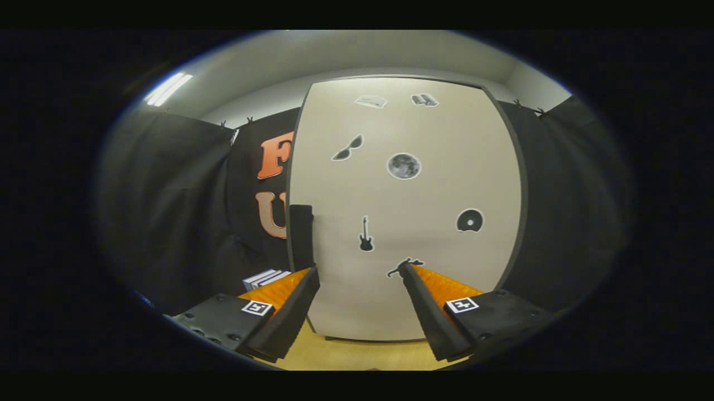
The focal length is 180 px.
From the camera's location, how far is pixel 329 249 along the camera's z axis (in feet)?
0.792

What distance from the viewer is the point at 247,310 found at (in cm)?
6.3

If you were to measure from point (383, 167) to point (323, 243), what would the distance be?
0.459 feet

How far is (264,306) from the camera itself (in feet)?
0.232

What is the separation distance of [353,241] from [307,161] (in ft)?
0.468

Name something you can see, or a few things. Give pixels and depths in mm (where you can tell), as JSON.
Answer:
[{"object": "yellowish floor", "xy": [357, 353]}, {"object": "cabinet door", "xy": [407, 211], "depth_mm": 221}]

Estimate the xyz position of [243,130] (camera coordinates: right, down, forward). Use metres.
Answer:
(-0.820, -0.615, 0.963)

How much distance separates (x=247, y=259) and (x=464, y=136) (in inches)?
41.48

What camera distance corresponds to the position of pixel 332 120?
0.780 feet

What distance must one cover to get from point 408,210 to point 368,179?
67 millimetres

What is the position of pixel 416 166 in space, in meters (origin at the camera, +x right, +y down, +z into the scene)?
(0.069, -0.060, 0.217)

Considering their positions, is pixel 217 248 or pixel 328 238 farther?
pixel 217 248

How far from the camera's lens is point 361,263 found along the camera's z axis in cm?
23.6

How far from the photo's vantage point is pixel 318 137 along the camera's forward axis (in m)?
0.241

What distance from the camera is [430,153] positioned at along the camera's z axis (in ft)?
0.702

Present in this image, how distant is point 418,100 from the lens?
0.705 feet

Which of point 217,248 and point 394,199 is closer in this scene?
point 394,199
